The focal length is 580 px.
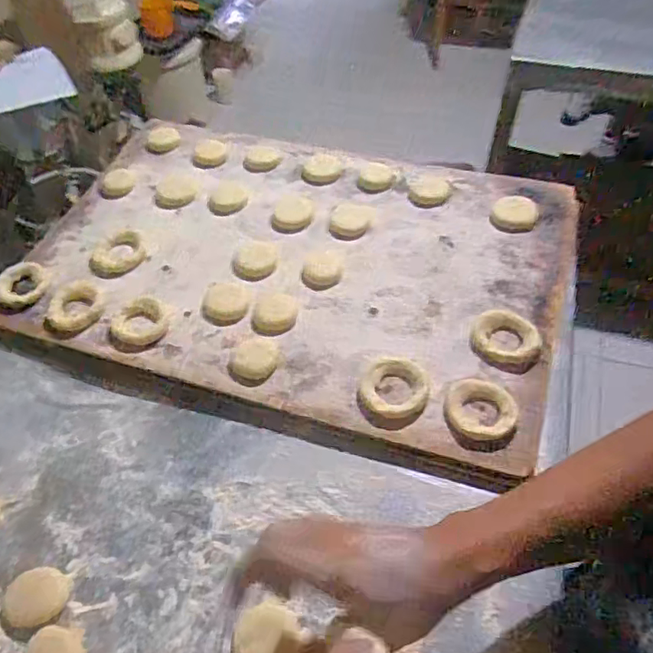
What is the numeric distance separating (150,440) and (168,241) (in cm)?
27.3

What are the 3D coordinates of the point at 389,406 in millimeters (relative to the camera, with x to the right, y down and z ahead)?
(61, 78, 568)

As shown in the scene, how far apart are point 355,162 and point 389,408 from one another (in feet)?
1.286

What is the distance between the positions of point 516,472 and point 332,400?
0.181 meters

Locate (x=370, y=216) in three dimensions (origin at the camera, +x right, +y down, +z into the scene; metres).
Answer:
(0.055, -0.139, 0.746)

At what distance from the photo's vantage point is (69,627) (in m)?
0.456

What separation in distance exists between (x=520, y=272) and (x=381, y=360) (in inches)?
8.34

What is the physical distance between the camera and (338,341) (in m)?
0.619

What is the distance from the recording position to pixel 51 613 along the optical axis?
0.462m

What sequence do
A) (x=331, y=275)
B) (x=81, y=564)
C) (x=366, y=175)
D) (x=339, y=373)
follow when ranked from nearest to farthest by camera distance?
(x=81, y=564) → (x=339, y=373) → (x=331, y=275) → (x=366, y=175)

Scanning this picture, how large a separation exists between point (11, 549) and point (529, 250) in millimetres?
632

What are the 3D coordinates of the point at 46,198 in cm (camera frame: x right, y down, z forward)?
(-36.3, -16.5, 74.9)

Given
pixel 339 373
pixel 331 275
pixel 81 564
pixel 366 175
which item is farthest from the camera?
pixel 366 175

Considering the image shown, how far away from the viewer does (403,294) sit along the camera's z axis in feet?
2.194

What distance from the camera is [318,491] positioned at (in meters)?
0.531

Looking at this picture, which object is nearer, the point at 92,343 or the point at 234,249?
the point at 92,343

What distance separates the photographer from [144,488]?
53.9 centimetres

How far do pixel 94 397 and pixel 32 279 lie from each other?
7.16 inches

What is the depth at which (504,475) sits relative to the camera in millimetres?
524

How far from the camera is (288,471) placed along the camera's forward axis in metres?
0.542

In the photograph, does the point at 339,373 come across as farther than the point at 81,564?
Yes

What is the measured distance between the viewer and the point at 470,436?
54.4 cm
